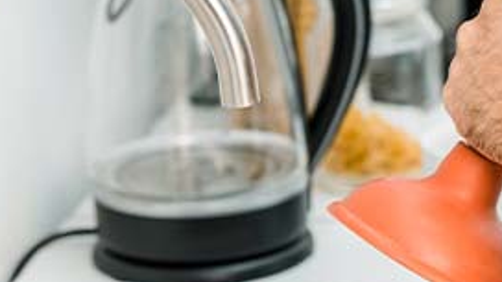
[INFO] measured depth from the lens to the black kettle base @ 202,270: 225 centimeters
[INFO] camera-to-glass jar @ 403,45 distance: 255 centimeters
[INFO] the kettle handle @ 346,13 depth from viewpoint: 230 centimeters
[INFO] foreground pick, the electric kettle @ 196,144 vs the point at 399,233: the point at 399,233
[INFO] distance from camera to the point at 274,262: 227 centimeters
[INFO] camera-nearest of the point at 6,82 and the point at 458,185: the point at 458,185
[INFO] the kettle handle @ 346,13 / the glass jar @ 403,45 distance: 25 centimeters
